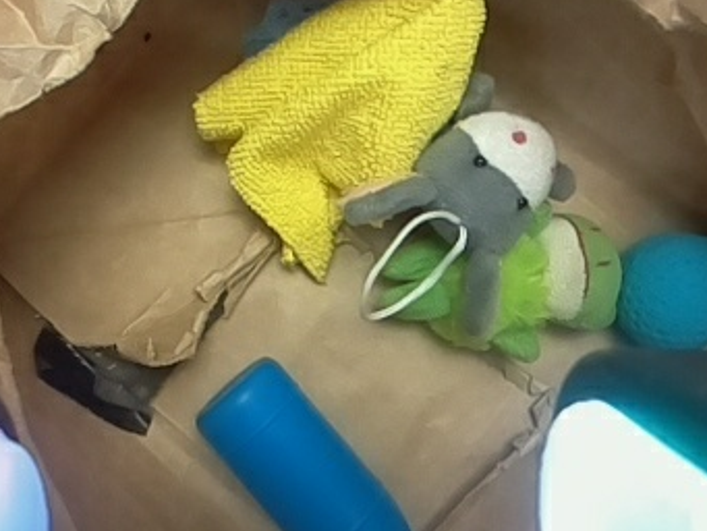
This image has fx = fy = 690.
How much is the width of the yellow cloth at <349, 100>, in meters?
That'd be about 0.054 m.
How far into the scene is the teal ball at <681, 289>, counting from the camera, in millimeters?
It's about 204 mm away.
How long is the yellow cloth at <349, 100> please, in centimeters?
It measures roughly 8.7 cm.
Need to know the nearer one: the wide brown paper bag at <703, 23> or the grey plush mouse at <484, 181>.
the wide brown paper bag
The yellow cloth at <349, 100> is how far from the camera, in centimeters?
I'd say 19.3 cm.
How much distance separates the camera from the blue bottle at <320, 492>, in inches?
Maybe 8.1 in.
